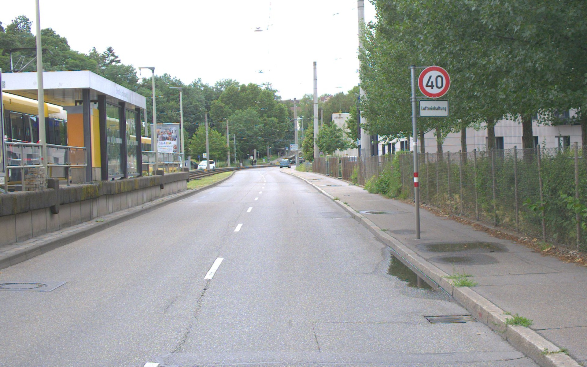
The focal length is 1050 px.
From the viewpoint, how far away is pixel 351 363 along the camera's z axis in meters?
8.60

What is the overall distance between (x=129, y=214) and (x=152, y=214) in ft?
8.31

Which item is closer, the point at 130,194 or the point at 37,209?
the point at 37,209

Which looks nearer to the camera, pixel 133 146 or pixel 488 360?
pixel 488 360

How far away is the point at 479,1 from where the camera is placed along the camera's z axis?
18738mm

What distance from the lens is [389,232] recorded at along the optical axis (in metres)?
22.3

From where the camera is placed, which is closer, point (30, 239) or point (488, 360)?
point (488, 360)

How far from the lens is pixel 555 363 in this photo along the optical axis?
25.7ft

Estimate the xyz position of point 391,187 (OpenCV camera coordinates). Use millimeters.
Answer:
(4004, 303, 42085)

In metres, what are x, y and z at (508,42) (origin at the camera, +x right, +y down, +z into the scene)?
(3.79, -2.37, 18.26)

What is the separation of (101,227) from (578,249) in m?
11.0

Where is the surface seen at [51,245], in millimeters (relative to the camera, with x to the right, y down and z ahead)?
(-4120, 1115, 18003)

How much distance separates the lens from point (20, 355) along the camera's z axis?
868cm

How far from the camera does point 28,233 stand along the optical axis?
18741 millimetres

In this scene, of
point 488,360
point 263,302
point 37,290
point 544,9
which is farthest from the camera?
point 544,9

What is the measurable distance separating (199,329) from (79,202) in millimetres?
13182

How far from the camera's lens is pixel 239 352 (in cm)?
893

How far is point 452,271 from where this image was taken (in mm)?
14371

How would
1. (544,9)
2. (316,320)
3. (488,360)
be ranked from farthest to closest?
(544,9) → (316,320) → (488,360)

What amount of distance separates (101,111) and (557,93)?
14.0m

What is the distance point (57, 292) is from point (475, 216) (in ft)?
45.1

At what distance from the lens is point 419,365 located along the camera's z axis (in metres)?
8.48

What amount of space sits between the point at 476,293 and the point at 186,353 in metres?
4.22
